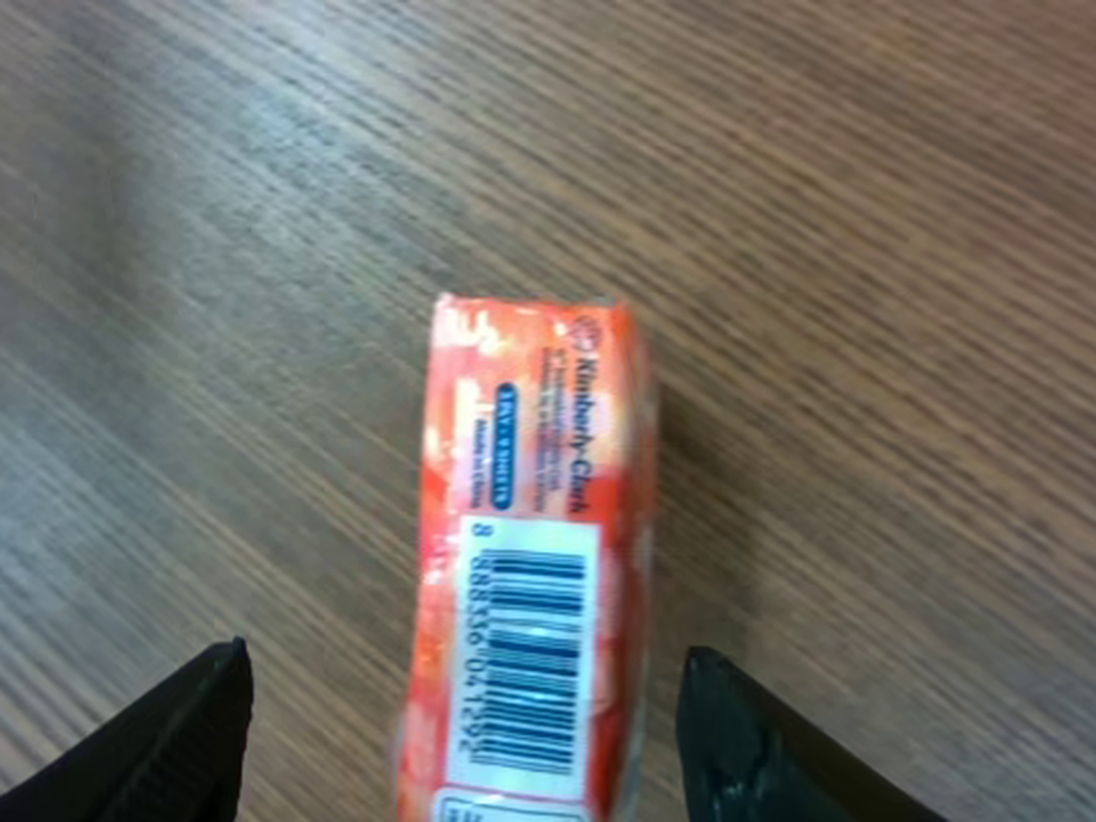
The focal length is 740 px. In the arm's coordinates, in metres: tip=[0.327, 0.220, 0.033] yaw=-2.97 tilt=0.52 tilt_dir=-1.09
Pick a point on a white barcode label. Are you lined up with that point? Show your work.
White barcode label: pixel (528, 558)
Where the gripper would land: (461, 680)
Error right in the image: about 0.010 m
Error up in the image: about 0.018 m
Image right, in the arm's axes = (cos(yaw), sin(yaw)) = (cos(-2.97), sin(-2.97)) = (-0.985, -0.171)
Image up, in the arm's axes = (-sin(yaw), cos(yaw)) = (0.171, -0.985)
Move = error right * image right + error up * image up = 0.010 * (-0.985, -0.171) + 0.018 * (0.171, -0.985) = (-0.007, -0.019) m
Goal = tip + move = (0.327, 0.220) + (-0.007, -0.019) = (0.320, 0.201) m
Distance to move = sqrt((-0.007)^2 + (-0.019)^2) = 0.02025 m
Lined up (within 0.02 m)? 0.02025 >= 0.02, so no
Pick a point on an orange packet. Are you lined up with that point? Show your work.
Orange packet: pixel (524, 711)
Where the gripper would land: (461, 680)
Error right in the image: about 0.009 m
Error up in the image: about -0.001 m
Image right, in the arm's axes = (cos(yaw), sin(yaw)) = (cos(-2.97), sin(-2.97)) = (-0.985, -0.171)
Image up, in the arm's axes = (-sin(yaw), cos(yaw)) = (0.171, -0.985)
Move = error right * image right + error up * image up = 0.009 * (-0.985, -0.171) + (-0.001) * (0.171, -0.985) = (-0.009, -0.001) m
Goal = tip + move = (0.327, 0.220) + (-0.009, -0.001) = (0.318, 0.219) m
Distance to move = sqrt((-0.009)^2 + (-0.001)^2) = 0.009 m
Lined up (within 0.02 m)? 0.009 < 0.02, so yes
